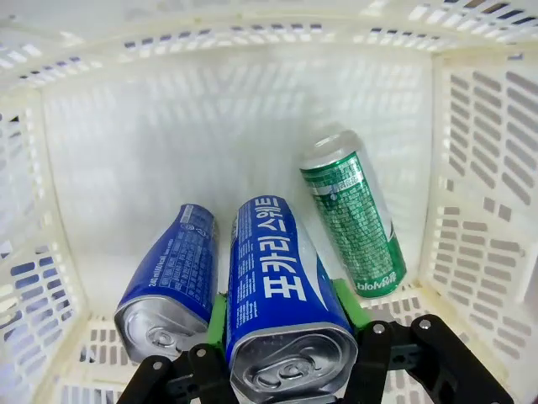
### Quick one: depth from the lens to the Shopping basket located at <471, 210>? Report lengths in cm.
~21.0 centimetres

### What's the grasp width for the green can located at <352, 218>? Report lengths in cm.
~5.0 centimetres

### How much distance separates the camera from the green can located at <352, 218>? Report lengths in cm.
~21.6 centimetres

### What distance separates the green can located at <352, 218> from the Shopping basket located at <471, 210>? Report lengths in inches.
~4.1 inches

